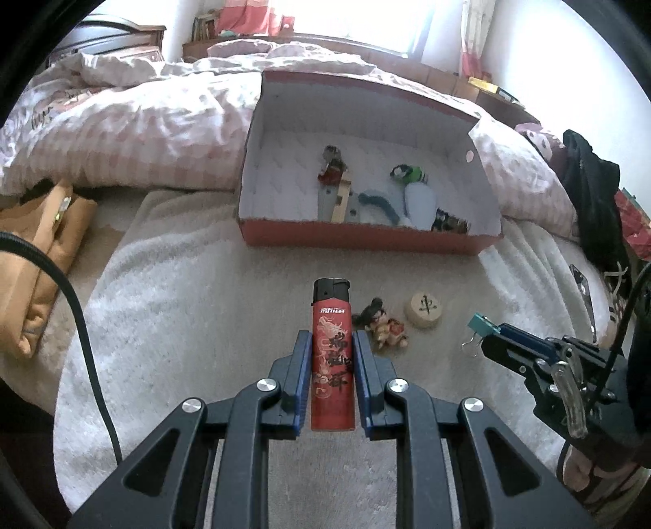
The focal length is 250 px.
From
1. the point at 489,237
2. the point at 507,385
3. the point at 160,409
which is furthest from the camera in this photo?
the point at 489,237

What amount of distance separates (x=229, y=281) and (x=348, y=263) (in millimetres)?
108

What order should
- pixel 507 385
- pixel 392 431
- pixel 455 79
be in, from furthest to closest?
pixel 455 79 → pixel 507 385 → pixel 392 431

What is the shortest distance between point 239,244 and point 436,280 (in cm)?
19.7

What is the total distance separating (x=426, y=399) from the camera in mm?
71

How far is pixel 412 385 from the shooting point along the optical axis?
78mm

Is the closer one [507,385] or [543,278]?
[507,385]

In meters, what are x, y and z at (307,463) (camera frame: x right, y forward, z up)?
(-0.014, 0.119, -0.116)

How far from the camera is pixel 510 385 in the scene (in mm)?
166

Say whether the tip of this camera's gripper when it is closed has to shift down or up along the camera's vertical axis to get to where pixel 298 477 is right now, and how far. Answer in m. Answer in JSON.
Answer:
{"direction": "down", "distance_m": 0.088}

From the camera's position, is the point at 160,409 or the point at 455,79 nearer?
the point at 160,409

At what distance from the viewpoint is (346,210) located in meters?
0.249

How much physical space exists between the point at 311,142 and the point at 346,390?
0.278m

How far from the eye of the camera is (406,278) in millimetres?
231

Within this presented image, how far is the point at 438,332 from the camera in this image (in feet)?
0.644

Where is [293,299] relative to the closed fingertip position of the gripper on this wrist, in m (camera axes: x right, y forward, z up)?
(-0.029, 0.066, 0.014)

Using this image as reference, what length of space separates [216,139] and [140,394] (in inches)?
10.72

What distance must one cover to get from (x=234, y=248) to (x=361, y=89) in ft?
0.723

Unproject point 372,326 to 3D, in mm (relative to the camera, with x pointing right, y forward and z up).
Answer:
(30, 177, -39)

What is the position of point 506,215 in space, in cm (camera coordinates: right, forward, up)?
(30.1, 34.1, 9.9)

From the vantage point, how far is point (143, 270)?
0.186 metres

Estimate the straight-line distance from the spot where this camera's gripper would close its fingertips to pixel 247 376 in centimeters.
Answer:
6.8

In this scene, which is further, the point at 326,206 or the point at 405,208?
the point at 405,208

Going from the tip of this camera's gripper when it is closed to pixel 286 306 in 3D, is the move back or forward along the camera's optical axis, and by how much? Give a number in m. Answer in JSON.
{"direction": "forward", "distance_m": 0.061}

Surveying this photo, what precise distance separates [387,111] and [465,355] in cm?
28.2

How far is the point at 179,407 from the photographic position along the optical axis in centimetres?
6.2

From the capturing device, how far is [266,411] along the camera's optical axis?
0.233ft
